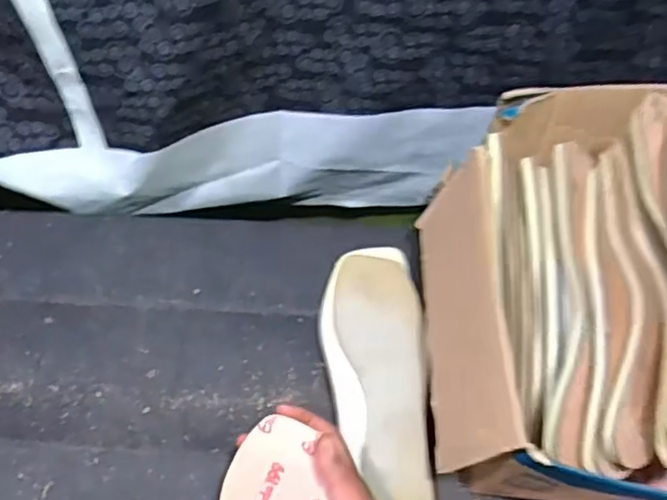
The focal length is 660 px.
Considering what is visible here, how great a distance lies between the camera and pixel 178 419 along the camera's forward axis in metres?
0.609

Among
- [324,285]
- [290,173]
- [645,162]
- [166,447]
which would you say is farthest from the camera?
[290,173]

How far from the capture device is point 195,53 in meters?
0.658

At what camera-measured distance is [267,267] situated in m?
0.641

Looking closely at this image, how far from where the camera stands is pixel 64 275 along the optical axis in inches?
25.04

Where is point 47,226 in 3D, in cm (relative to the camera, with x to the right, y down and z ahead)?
(-30.0, -2.5, 66.0)

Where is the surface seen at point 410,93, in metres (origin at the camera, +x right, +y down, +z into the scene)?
(0.085, -0.179, 0.780)

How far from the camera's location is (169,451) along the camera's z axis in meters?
0.578

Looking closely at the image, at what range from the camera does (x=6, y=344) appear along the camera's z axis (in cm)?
62.3

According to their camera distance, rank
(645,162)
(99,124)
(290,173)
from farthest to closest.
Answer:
(290,173)
(99,124)
(645,162)

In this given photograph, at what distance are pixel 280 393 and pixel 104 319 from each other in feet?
0.620

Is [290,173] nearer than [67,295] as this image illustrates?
No

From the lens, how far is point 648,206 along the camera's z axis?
0.481 m

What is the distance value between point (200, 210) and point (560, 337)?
576mm

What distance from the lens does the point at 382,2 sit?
66.6 centimetres

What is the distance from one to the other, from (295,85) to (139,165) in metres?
0.213

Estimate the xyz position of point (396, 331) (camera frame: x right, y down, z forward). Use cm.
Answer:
(5.6, 7.5, 60.9)

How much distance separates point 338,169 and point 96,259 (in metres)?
0.379

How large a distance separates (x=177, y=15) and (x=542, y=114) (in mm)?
340

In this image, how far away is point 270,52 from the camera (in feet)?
2.342

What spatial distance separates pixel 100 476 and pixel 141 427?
0.194 ft

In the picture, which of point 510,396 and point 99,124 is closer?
point 510,396
